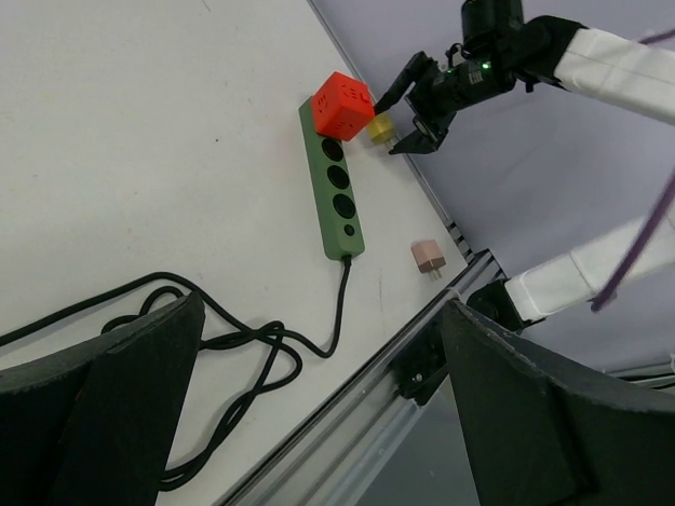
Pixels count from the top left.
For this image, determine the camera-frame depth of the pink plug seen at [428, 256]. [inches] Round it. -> 25
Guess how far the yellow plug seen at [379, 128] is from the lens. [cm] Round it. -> 67
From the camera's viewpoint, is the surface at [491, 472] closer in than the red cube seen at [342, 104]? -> yes
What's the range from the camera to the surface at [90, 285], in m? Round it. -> 0.36
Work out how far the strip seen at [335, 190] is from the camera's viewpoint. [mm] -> 564
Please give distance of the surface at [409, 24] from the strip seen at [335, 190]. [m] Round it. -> 0.40
